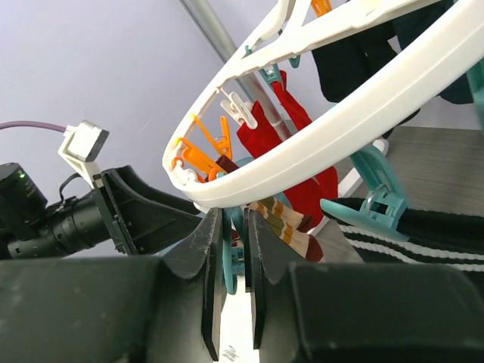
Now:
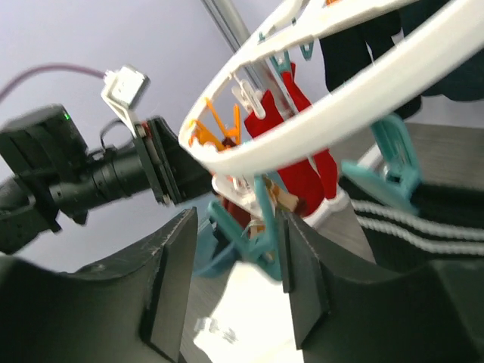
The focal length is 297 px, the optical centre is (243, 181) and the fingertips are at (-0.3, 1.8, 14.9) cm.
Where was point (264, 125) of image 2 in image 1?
[256, 135]
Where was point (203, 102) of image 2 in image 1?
[190, 118]
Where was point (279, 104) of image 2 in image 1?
[269, 115]
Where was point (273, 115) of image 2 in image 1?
[264, 125]
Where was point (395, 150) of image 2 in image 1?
[379, 179]
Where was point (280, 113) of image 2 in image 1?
[272, 124]
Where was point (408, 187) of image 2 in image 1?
[393, 215]
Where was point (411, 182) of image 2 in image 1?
[397, 210]
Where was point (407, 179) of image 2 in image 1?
[392, 207]
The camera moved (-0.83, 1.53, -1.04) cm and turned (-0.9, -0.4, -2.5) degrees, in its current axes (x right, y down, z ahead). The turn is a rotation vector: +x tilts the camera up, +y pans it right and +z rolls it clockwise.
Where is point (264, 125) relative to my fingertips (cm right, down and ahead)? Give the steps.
In image 1: (256, 135)
Lens distortion: small
Corrected for the turn = (256, 135) rotated by (0.9, 0.4, 2.5) degrees = (260, 131)
Disparity in y = 131 - 125 = 6 px, too small to triangulate
Estimated depth ~ 35.6 cm
Right of the camera = (x - centre x) * depth / focal length = (264 - 243) * 35.6 / 297 = 2.5 cm
Down from the camera = (y - centre y) * depth / focal length = (125 - 181) * 35.6 / 297 = -6.7 cm
Offset = (right, down, depth) - fingertips = (2.5, -6.7, 35.6) - (-0.3, 1.8, 14.9) = (2.8, -8.5, 20.7) cm
Would closing now pinch that exact spot? no
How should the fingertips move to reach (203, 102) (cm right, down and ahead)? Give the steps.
In image 1: (190, 118)
Lens distortion: small
Corrected for the turn = (190, 118) rotated by (0.9, 0.4, 2.5) degrees = (195, 111)
Disparity in y = 111 - 102 = 9 px, too small to triangulate
Estimated depth ~ 34.6 cm
Right of the camera = (x - centre x) * depth / focal length = (203 - 243) * 34.6 / 297 = -4.7 cm
Down from the camera = (y - centre y) * depth / focal length = (102 - 181) * 34.6 / 297 = -9.2 cm
Offset = (right, down, depth) - fingertips = (-4.7, -9.2, 34.6) - (-0.3, 1.8, 14.9) = (-4.4, -11.0, 19.7) cm
Would closing now pinch that exact spot? no
